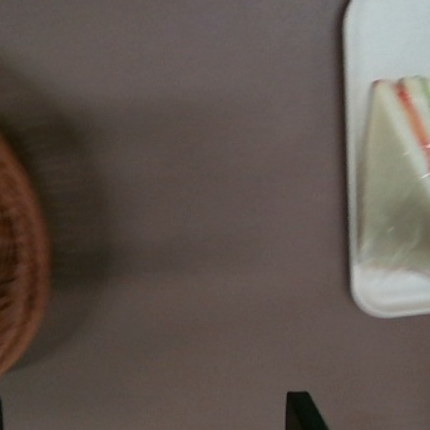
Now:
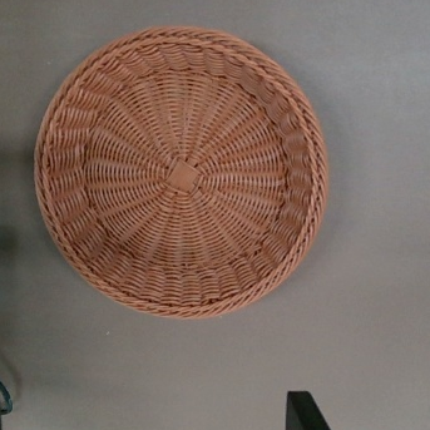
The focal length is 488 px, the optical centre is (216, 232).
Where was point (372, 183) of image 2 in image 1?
[138, 194]
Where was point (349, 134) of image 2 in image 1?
[86, 134]
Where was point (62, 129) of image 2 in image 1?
out of view
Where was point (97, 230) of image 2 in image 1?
out of view
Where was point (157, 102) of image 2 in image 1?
out of view
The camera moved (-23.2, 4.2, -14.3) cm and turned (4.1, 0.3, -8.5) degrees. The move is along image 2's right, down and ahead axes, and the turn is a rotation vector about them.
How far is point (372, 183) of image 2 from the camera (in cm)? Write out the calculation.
Match in image 1: (138, 194)
Lens distortion: small
Without the rotation = (138, 194) rotated by (-4.1, -0.3, 8.5) degrees = (140, 218)
Disparity in x = 140 - 372 = -232 px
Pixels from centre = 140 - 216 = -76 px
Depth = (focal length * move right - pixels from centre * move ahead) / disparity = (488 * (-23.2) - (-76) * (-14.3)) / (-232) = (-11321.6 - 1086.8) / (-232) = -12408.4 / (-232) = 53.5 cm
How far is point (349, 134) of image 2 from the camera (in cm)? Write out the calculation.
Match in image 1: (86, 134)
Lens distortion: small
Without the rotation = (86, 134) rotated by (-4.1, -0.3, 8.5) degrees = (98, 152)
Disparity in x = 98 - 349 = -251 px
Pixels from centre = 98 - 216 = -118 px
Depth = (focal length * move right - pixels from centre * move ahead) / disparity = (488 * (-23.2) - (-118) * (-14.3)) / (-251) = (-11321.6 - 1687.4) / (-251) = -13009 / (-251) = 51.8 cm
